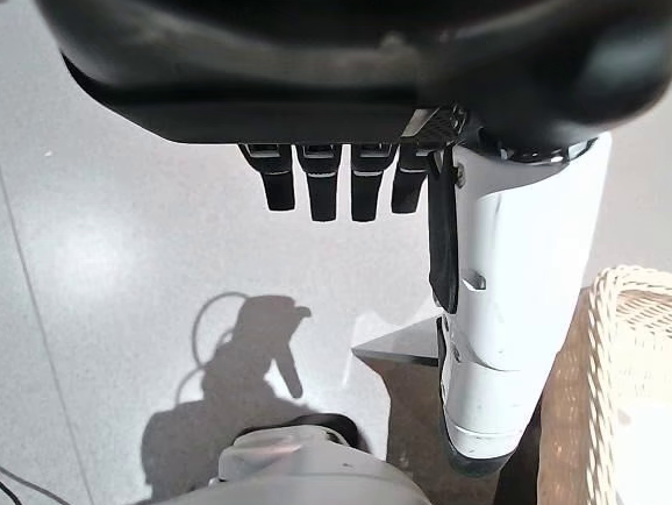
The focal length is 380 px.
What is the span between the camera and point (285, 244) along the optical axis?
2.146 feet

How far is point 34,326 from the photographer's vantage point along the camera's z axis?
0.54m

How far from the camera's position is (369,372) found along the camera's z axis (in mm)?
618

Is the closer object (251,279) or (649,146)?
(251,279)

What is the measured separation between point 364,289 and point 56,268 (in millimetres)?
471

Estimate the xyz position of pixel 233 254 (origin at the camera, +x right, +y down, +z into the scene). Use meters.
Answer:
(-0.170, 0.002, 0.630)

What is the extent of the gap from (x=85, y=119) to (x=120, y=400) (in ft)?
1.52

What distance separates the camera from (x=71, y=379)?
531mm

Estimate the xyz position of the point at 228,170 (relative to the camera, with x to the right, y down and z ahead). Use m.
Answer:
(-0.191, -0.147, 0.675)

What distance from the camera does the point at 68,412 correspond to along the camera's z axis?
0.52 metres

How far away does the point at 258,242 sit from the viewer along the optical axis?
2.117 feet

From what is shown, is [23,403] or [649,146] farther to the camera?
[649,146]

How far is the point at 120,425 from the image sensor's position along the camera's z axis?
0.53 meters

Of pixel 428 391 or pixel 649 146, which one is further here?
pixel 649 146

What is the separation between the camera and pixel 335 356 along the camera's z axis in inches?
24.16

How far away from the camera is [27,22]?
2.224 feet

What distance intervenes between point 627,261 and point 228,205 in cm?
79.4

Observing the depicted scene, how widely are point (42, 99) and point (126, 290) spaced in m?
0.37

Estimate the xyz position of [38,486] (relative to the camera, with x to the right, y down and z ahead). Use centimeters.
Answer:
(-37.5, 29.6, 49.1)

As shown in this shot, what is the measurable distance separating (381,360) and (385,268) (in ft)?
0.52

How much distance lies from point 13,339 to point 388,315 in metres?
0.55
